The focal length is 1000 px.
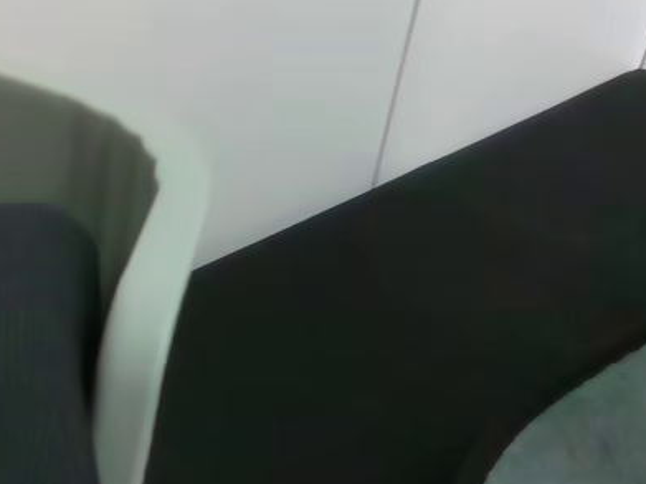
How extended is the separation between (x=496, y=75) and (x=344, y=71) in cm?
17.1

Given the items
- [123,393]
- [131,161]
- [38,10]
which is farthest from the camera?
[38,10]

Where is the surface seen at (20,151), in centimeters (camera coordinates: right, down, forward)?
(-5.6, -1.7, 18.6)

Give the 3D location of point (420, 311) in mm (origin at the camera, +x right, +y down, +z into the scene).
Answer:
(49, 35, 505)

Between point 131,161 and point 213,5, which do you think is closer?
point 131,161

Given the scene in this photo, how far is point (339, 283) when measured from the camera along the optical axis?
0.512m

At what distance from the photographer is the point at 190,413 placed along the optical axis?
16.06 inches

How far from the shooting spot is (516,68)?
2.232ft

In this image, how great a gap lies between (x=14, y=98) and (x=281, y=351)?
0.285 m

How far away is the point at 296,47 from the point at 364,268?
121 millimetres

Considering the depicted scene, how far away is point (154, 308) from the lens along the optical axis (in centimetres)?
13.2

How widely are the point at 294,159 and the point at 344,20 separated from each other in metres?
0.074

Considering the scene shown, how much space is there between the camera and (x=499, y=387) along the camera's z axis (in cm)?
46.5

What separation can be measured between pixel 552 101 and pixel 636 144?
2.62 inches

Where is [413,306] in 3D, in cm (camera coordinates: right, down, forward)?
(4.6, 3.2, 50.7)

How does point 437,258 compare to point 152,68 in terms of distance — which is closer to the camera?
point 152,68

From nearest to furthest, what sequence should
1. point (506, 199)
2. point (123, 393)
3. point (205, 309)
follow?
1. point (123, 393)
2. point (205, 309)
3. point (506, 199)

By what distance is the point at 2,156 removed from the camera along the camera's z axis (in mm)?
187

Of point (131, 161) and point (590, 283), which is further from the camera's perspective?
point (590, 283)

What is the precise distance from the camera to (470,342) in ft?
1.607

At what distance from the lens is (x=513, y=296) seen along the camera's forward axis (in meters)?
0.533

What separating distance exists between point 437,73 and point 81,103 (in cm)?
43.8

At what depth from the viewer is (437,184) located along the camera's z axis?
0.629m
